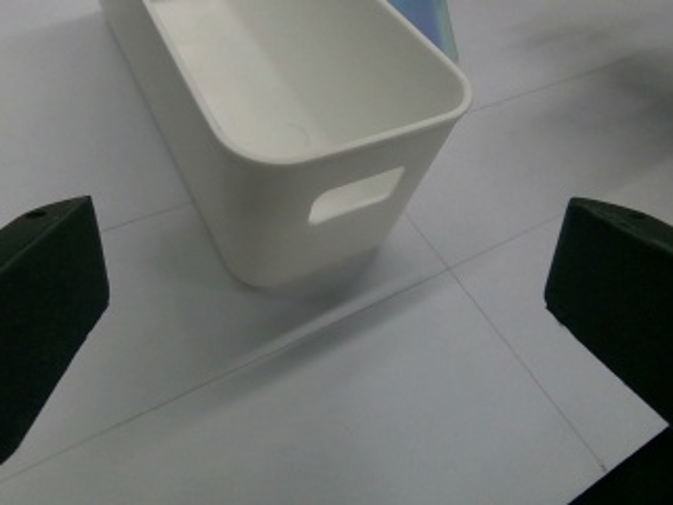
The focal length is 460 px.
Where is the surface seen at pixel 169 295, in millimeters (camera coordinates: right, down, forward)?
(-77, 20, 203)

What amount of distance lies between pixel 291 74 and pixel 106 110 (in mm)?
115

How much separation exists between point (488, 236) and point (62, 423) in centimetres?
22.2

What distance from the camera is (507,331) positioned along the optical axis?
226mm

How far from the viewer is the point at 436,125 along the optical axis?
15.6 centimetres

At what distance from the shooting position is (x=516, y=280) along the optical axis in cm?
24.3

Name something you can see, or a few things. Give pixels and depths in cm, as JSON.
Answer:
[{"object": "empty bin", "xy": [293, 116], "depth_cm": 27.8}]

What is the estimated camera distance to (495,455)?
0.19 meters

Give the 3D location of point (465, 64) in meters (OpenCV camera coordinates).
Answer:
(0.094, -0.139, 0.344)

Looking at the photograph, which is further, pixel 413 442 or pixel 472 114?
pixel 472 114

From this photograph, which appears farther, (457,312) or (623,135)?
(623,135)

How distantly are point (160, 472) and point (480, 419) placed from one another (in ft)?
0.43

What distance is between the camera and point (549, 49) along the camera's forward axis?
0.37 m

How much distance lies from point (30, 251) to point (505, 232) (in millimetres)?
241

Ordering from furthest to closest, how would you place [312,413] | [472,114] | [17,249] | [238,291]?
[472,114]
[238,291]
[312,413]
[17,249]

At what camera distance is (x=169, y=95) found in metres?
0.18

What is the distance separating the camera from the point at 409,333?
0.706ft

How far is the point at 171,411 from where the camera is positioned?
17.6cm
